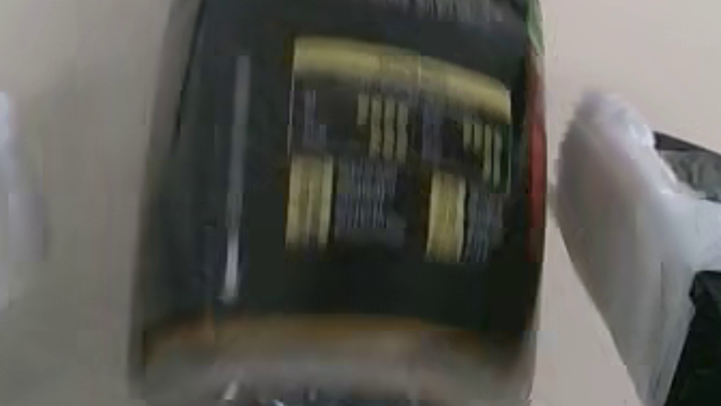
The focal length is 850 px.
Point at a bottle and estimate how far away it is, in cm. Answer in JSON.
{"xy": [346, 95], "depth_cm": 10.6}
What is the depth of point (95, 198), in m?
0.175
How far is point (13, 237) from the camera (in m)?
0.106
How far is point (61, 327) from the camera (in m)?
0.160
